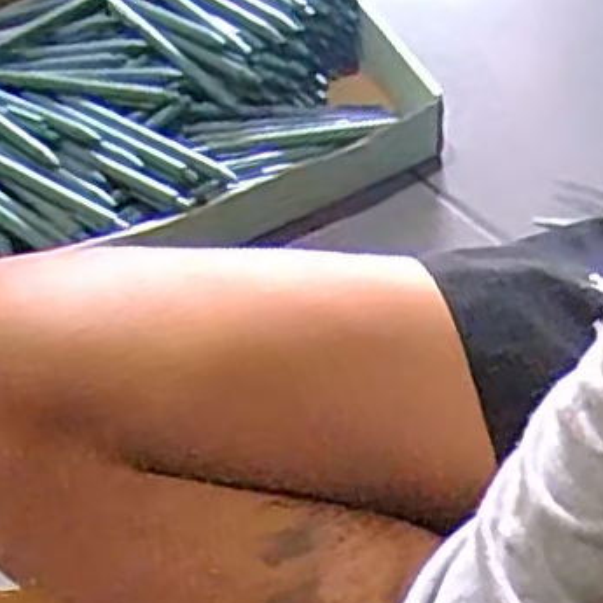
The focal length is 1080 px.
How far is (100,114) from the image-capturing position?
69.7cm

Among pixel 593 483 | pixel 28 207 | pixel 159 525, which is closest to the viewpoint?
pixel 593 483

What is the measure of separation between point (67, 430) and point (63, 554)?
0.150ft

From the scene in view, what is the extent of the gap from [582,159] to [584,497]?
58.2 cm

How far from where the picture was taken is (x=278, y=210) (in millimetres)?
667

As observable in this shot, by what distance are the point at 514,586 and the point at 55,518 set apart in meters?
0.170

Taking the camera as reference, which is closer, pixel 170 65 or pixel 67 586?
pixel 67 586

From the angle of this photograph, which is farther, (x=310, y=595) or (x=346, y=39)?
(x=346, y=39)

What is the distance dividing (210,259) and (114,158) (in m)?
0.266

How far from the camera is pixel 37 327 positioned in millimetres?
412

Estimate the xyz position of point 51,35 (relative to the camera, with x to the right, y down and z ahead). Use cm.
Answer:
(-16.3, -17.3, 73.6)

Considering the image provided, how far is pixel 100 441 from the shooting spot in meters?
0.409

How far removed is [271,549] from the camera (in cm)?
40.1

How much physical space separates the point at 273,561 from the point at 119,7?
0.462 metres

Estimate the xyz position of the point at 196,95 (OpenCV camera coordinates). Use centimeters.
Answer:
(-6.6, -13.1, 70.9)

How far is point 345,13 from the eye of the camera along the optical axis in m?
0.710

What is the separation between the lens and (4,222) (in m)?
0.661

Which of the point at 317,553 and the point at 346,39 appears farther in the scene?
the point at 346,39

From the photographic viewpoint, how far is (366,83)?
0.736 metres

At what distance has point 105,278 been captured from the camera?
425 millimetres

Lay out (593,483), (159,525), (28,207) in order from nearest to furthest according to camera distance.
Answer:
1. (593,483)
2. (159,525)
3. (28,207)

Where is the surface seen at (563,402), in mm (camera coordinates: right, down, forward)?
(88, 34, 360)

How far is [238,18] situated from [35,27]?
13.4 centimetres
